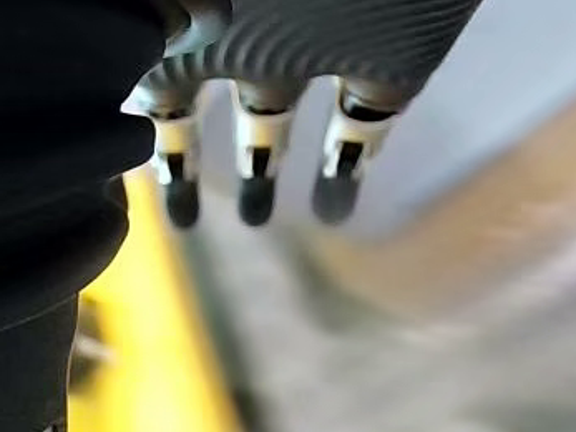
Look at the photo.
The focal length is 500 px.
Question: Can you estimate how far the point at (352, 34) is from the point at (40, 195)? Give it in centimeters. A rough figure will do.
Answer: 6 cm

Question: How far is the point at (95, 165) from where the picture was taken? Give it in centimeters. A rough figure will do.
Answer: 6 cm

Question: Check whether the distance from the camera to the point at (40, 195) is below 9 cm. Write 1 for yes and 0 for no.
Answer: 1

